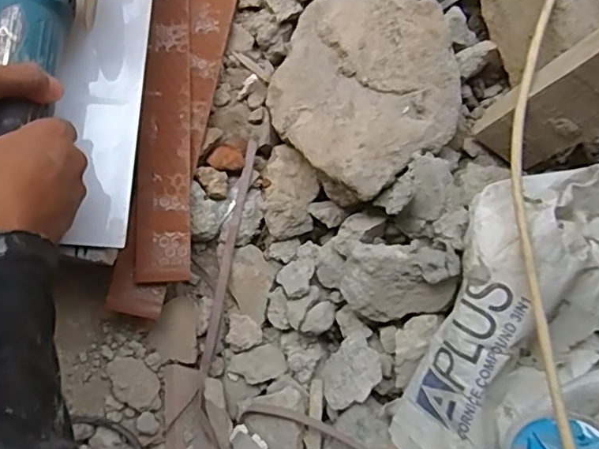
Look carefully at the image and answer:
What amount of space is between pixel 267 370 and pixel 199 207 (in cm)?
16.4

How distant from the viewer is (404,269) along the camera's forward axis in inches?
18.12

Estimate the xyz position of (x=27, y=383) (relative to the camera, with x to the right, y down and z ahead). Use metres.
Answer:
(-0.147, 0.086, 0.286)

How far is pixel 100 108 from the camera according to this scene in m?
0.465

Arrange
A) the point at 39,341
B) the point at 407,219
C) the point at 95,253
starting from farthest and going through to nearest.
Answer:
the point at 407,219 > the point at 95,253 > the point at 39,341

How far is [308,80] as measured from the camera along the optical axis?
523mm

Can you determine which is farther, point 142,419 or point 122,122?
point 142,419

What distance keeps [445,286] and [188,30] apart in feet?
1.158

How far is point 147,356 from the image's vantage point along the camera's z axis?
51.9 cm

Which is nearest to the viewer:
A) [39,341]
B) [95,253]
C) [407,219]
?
[39,341]

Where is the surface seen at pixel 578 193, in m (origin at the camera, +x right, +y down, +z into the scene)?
(0.216, -0.025, 0.454)

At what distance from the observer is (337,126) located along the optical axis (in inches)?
19.11

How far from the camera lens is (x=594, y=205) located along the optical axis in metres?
0.459

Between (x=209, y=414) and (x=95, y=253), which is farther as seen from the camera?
(x=209, y=414)

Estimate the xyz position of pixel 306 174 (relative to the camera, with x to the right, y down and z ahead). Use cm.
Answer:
(0.6, -5.0, 54.8)

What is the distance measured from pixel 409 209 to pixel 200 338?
23.0 centimetres

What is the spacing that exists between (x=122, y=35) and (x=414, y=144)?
0.901ft

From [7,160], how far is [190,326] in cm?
25.4

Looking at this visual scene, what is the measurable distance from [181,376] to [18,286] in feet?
0.839

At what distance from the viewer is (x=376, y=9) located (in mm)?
505

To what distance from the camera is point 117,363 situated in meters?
0.513

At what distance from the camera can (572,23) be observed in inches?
18.67
